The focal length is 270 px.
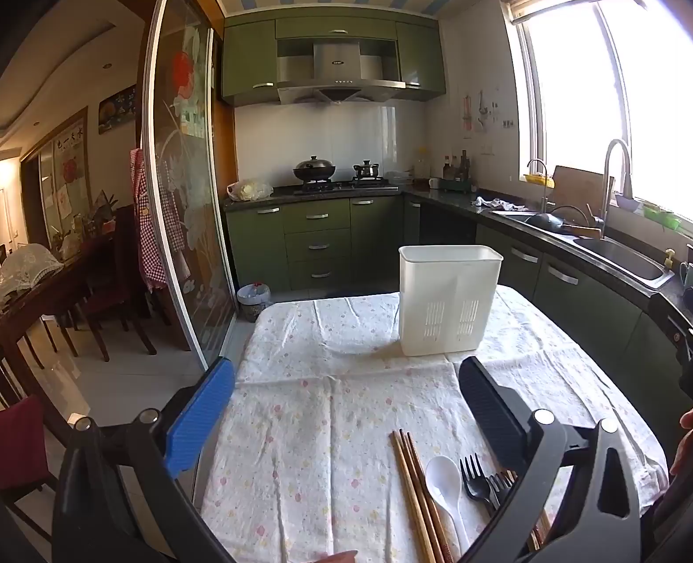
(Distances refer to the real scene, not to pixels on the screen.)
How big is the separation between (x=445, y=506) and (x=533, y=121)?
6.300ft

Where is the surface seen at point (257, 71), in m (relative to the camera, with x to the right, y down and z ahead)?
(-0.660, -1.558, 1.484)

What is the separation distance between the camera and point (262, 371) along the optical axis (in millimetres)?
382

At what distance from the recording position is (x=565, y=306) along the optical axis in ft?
2.041

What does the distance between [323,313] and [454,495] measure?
1.328 feet

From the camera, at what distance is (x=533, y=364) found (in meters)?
0.342

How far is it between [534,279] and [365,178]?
5.197 ft

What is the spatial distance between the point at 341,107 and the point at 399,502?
2534 mm

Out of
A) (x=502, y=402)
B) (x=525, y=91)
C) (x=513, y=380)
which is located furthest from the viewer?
(x=525, y=91)

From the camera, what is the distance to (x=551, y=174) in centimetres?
122.6

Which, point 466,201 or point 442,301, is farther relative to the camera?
point 466,201

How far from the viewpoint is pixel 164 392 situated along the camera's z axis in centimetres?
116.5

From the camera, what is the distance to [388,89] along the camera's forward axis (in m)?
1.675

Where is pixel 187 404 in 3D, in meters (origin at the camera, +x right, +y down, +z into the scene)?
(-0.052, 0.040, 0.072)

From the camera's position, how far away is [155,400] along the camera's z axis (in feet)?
3.613

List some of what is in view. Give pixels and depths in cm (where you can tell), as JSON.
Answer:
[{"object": "cloth-covered table", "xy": [331, 418], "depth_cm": 30.2}, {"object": "glass sliding door", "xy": [186, 194]}, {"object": "white spoon", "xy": [446, 484], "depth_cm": 20.4}, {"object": "white plastic utensil holder", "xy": [450, 299], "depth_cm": 35.6}]

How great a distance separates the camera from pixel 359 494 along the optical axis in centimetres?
20.7

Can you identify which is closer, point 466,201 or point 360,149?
point 466,201
